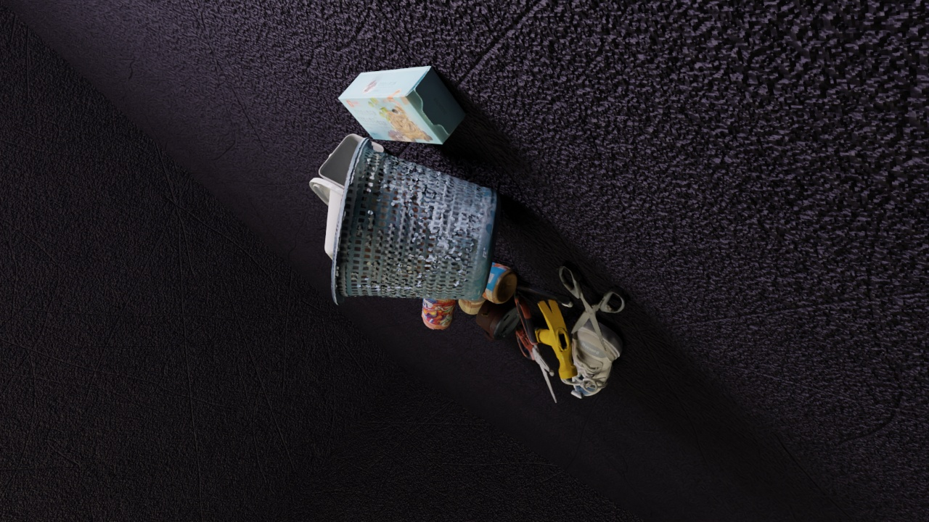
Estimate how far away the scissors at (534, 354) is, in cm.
117.7
